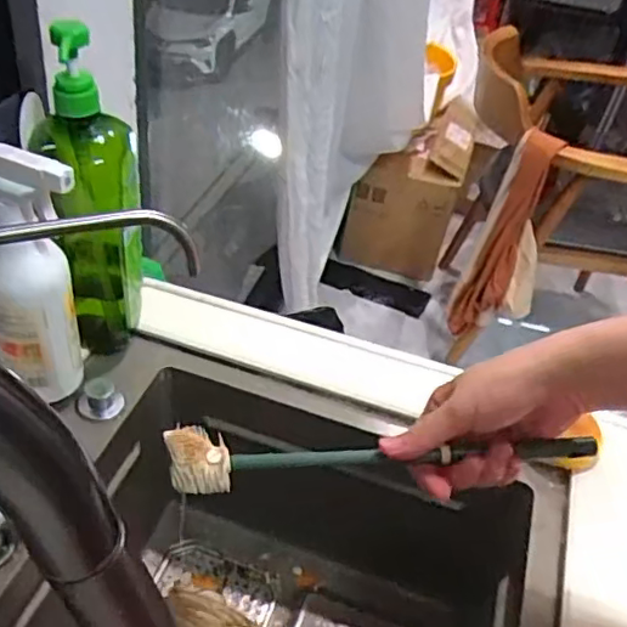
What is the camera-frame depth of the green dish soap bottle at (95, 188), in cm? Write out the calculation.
Edges: (50, 24), (133, 328)
True size across the line of sight ~ 27.4 cm
Size in the image = sqrt((133 - 50)**2 + (328 - 24)**2) = 315 px
Focal length ~ 700 px
Distance = focal length * true size / size in the image = 700 * 27.4 / 315 = 60.9 cm
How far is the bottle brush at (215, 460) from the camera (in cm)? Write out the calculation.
Edges: (169, 455), (596, 455)
True size across the line of sight ~ 29.1 cm
Size in the image = 596 - 169 = 427 px
Distance = focal length * true size / size in the image = 700 * 29.1 / 427 = 47.7 cm
